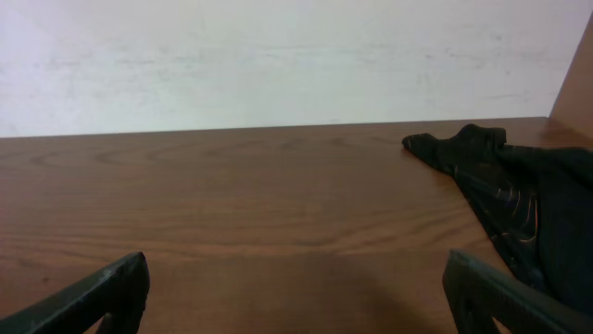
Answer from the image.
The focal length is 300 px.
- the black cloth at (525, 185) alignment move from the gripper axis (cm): 31 to the right, 12 down
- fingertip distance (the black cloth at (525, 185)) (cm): 44
